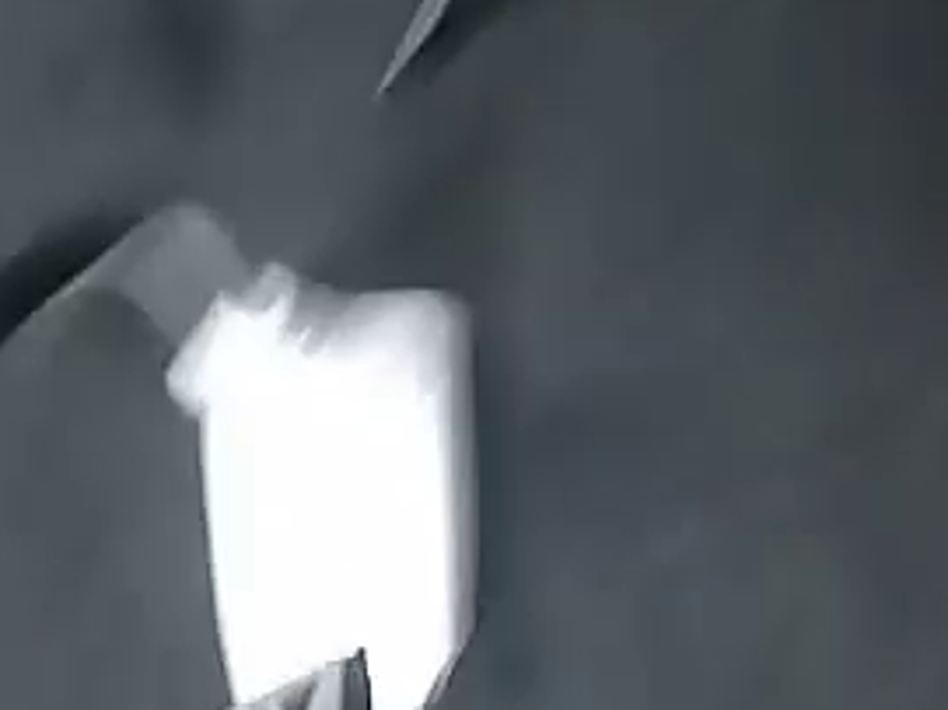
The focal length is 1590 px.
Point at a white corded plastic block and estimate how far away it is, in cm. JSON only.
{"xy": [337, 501], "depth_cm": 23.1}
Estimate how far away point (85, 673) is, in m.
0.248
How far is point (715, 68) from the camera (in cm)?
21.3
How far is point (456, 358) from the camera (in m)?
0.226
